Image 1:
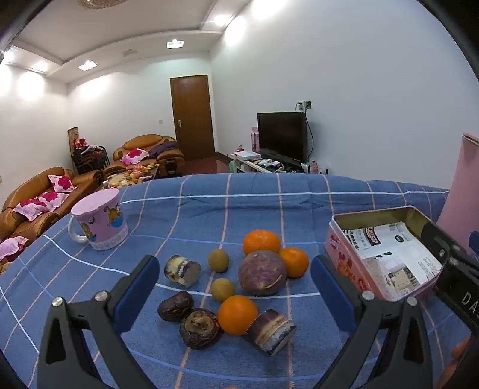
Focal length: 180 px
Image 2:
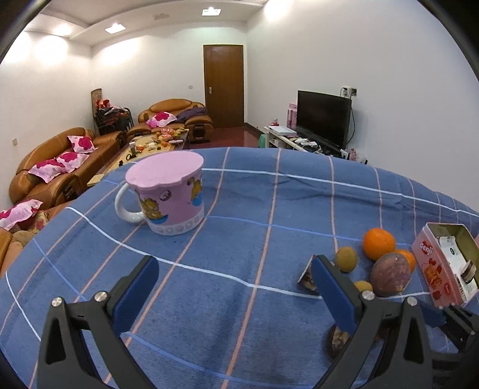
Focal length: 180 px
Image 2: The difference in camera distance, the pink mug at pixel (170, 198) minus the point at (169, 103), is -293.6 cm.
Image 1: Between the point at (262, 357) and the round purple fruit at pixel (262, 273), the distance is 8.2 cm.
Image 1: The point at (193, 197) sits 32.9 cm from the camera.
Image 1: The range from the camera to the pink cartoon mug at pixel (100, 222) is 24.0 cm.
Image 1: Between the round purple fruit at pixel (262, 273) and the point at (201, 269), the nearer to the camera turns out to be the round purple fruit at pixel (262, 273).
